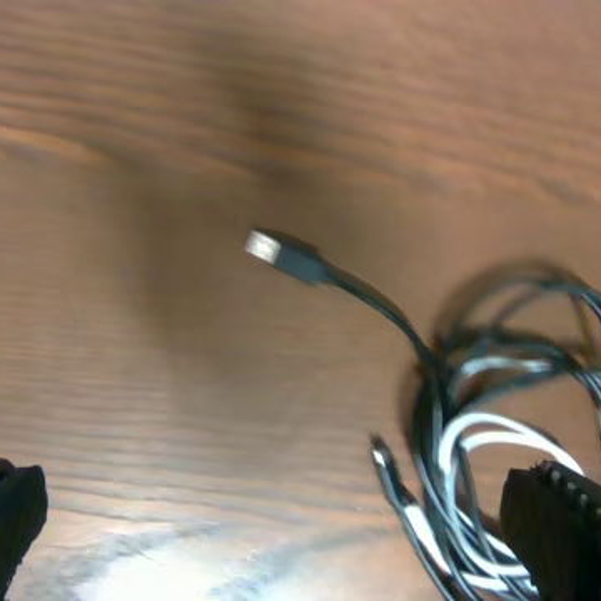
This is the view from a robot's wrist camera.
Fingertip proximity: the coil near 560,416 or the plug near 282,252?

The plug

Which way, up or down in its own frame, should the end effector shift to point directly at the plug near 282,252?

Down

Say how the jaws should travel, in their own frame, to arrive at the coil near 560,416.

Right: 15.5 cm / down: 11.5 cm / forward: 16.7 cm

